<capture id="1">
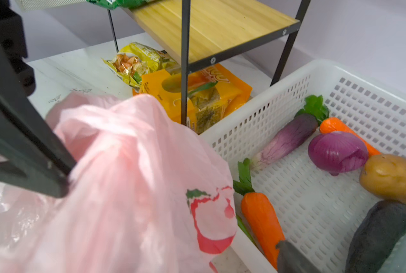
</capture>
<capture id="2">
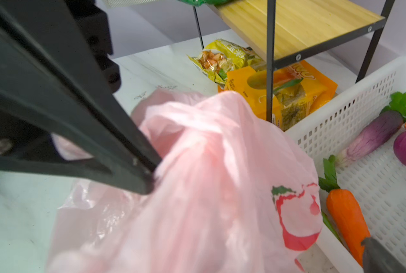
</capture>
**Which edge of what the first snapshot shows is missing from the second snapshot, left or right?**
right

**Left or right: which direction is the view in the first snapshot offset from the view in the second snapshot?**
right

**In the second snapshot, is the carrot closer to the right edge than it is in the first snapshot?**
yes

